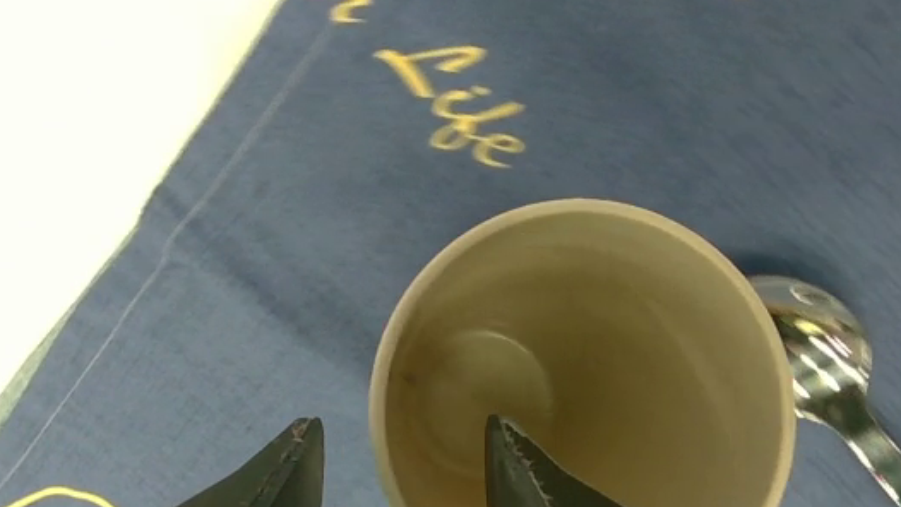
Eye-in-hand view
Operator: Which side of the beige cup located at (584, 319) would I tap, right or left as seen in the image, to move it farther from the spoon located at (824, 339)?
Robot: Right.
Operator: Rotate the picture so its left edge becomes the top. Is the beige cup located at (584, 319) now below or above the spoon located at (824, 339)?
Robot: Above.
